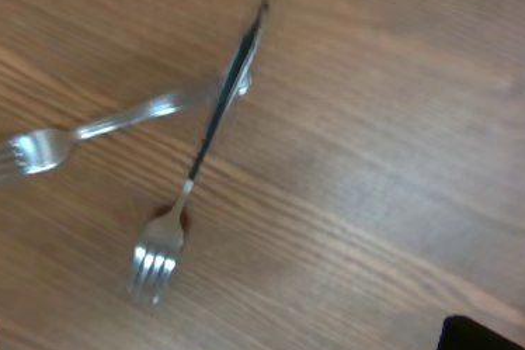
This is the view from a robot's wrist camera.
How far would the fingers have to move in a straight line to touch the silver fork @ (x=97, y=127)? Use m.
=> 0.226 m
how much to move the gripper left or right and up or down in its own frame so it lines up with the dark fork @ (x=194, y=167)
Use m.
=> Left 0.015 m / down 0.056 m
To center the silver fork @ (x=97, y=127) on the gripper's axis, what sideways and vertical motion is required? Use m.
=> Left 0.079 m / down 0.035 m
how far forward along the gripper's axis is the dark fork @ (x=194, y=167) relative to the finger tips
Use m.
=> 0.192 m
